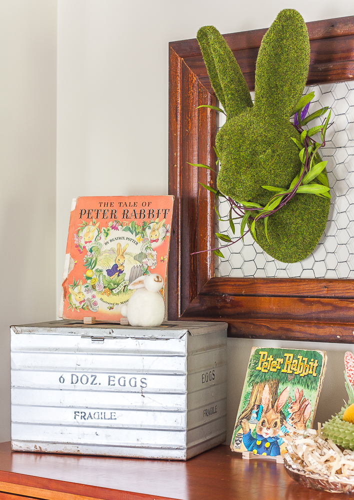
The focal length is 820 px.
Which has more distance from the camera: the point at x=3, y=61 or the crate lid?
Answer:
the point at x=3, y=61
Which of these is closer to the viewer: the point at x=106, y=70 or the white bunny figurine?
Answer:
the white bunny figurine
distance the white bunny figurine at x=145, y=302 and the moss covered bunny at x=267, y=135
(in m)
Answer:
0.34m
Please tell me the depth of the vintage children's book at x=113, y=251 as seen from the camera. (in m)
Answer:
1.52m
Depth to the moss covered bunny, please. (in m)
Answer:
1.33m
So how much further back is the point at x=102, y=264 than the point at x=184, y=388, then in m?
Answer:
0.21m
